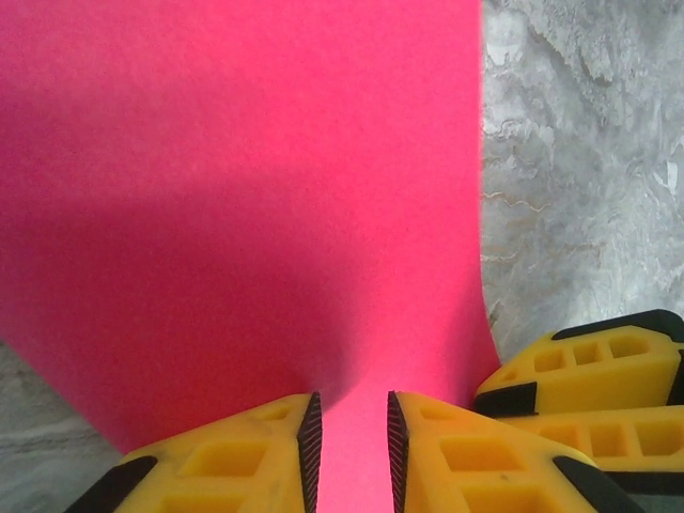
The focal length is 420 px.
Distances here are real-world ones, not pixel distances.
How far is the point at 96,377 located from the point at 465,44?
0.11 meters

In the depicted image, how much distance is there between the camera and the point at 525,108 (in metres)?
0.14

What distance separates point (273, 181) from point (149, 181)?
22 millimetres

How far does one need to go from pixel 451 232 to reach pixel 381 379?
4.6cm

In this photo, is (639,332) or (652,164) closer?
(639,332)

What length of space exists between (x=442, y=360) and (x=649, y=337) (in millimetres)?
65

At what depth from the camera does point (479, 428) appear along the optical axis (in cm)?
7.1

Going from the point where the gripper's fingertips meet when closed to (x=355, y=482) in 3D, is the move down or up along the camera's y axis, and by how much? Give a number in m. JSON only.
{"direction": "down", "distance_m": 0.024}

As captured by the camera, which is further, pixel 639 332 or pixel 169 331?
pixel 639 332

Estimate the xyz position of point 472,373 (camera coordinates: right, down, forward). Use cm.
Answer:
(4.2, 3.9, 14.1)

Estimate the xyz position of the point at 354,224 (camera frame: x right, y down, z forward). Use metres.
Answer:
(0.002, -0.007, 0.093)

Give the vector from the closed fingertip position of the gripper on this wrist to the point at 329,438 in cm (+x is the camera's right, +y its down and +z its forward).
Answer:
(-0.6, 0.8, 0.7)

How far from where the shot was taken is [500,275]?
0.14 metres

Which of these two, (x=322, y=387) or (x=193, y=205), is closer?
(x=193, y=205)

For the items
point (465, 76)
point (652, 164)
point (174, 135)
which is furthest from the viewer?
point (652, 164)

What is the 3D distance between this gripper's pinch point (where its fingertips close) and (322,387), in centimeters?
0.9

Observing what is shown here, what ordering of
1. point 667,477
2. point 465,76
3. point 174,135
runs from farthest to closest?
point 465,76 > point 667,477 > point 174,135

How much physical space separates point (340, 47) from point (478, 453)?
3.14 inches

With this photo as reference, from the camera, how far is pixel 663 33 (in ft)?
0.74

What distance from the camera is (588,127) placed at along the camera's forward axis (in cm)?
17.7

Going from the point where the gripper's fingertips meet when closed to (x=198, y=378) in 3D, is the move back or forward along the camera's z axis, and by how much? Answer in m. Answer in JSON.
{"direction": "back", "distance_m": 0.018}

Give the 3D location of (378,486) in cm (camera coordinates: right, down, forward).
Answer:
(0.9, 6.4, 11.7)

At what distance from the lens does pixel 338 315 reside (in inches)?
3.71

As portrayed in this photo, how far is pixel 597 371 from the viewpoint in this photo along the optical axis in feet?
0.41

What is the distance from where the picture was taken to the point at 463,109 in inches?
4.53

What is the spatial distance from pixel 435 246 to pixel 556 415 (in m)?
0.06

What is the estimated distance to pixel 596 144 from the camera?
0.19 m
